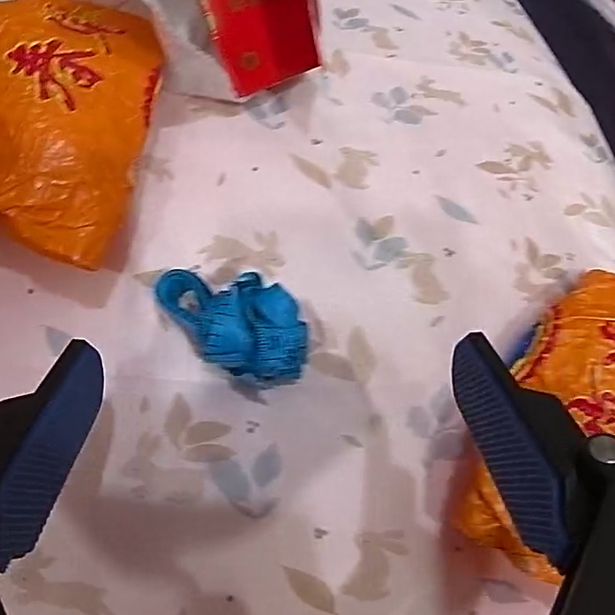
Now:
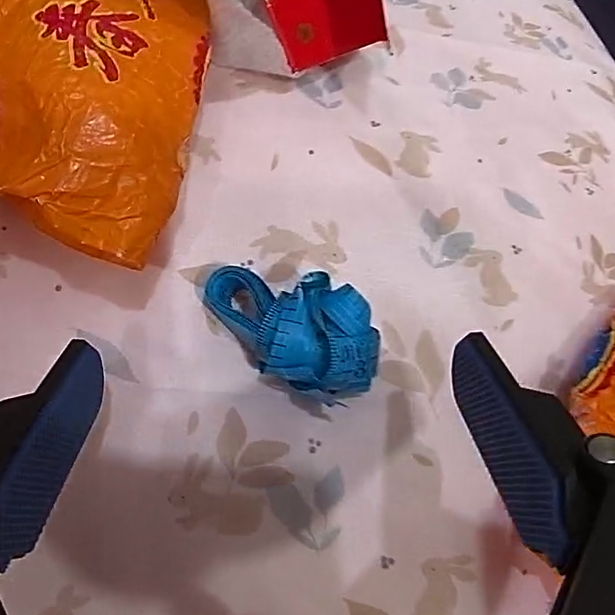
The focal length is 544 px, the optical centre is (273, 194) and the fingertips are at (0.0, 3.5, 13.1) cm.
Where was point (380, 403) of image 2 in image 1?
[313, 390]
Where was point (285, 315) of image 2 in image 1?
[220, 309]
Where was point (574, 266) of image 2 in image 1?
[508, 267]
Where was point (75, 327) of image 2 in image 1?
[46, 325]
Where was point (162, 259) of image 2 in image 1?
[118, 264]
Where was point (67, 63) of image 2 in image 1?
[33, 97]
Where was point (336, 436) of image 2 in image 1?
[272, 418]
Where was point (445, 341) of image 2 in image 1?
[375, 336]
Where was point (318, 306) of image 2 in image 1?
[250, 302]
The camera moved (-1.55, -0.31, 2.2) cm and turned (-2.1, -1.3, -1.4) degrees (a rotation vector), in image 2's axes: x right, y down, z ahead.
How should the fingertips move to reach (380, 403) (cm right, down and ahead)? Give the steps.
Match in image 1: (313, 390)
Lens distortion: too large to triangulate
Depth by eye ≈ 14.6 cm
Right of the camera ≈ 3.1 cm
Down from the camera ≈ 6.0 cm
From the fingertips = (right, down, depth) − fingertips = (3.1, 6.0, 14.6) − (0.0, 3.5, 13.1) = (3.1, 2.5, 1.5) cm
Would the fingertips close on that exact spot? no
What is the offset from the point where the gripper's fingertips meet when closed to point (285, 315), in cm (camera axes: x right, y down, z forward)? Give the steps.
Match in image 1: (220, 309)
Lens distortion: small
Corrected for the turn = (220, 309) rotated by (2.1, 1.3, 1.4) degrees = (230, 287)
Parallax in x = 230 − 285 = -55 px
Pixels from centre = 230 − 273 = -43 px
Depth = (focal length × move right − pixels from centre × move ahead) ÷ parallax = (544 × (-1.55) − (-43) × 2.2) ÷ (-55) = (-843.2 − (-94.6)) ÷ (-55) = -748.6 ÷ (-55) = 13.6 cm
Right of the camera = (x − centre x) × depth ÷ focal length = (285 − 273) × 13.6 ÷ 544 = 0.3 cm
Down from the camera = (y − centre y) × depth ÷ focal length = (315 − 194) × 13.6 ÷ 544 = 3.0 cm
From the fingertips = (right, down, depth) − fingertips = (0.3, 3.0, 13.6) − (0.0, 3.5, 13.1) = (0.3, -0.5, 0.5) cm
Would the fingertips close on that exact spot? maybe
